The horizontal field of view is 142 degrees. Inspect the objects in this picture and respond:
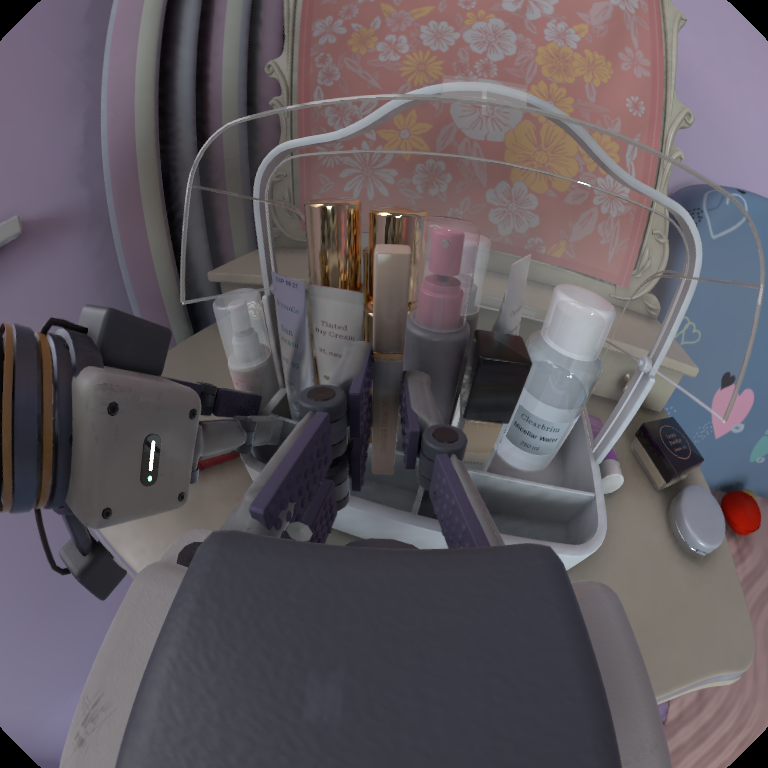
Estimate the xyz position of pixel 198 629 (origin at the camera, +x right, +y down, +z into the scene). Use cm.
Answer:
(-1.2, 1.6, 1.3)

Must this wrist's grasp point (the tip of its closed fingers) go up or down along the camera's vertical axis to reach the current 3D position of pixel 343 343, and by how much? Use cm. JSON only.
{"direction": "up", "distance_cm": 3.2}

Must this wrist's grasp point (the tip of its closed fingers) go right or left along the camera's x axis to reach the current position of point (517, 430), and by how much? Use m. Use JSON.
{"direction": "right", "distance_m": 0.102}

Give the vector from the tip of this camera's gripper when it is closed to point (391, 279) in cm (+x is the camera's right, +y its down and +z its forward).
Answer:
(0.2, -4.6, -2.6)

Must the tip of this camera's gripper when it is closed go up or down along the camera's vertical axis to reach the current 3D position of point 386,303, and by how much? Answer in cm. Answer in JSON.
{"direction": "up", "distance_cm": 3.9}

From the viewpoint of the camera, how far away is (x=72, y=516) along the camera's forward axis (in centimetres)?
7.1

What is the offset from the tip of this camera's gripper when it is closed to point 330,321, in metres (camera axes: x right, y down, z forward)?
(-0.031, -0.044, 0.039)

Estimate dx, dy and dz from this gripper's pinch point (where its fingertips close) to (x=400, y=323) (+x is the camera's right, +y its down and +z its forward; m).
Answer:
(0.006, -0.032, -0.015)

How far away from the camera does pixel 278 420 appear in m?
0.213

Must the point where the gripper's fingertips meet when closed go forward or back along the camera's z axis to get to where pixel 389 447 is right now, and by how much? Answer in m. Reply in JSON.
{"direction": "forward", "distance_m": 0.033}

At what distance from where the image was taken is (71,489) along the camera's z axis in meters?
0.057

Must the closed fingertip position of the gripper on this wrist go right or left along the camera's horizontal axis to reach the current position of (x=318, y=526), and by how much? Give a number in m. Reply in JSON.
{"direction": "left", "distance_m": 0.020}

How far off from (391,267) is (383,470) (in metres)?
0.120

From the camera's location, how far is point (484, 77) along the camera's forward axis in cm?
22.4

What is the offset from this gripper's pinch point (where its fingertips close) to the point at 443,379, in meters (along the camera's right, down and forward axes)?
(0.031, -0.012, 0.033)

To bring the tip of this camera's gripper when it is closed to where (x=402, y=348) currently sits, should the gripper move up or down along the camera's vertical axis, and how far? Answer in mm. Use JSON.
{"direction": "up", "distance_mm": 24}

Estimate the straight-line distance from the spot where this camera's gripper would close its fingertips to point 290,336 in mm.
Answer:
88

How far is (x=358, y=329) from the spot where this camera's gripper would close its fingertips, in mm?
55
